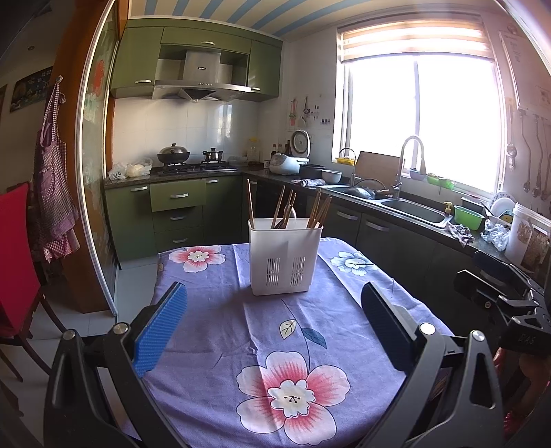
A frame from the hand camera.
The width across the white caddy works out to 14 cm.
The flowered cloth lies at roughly 34 cm from the camera.
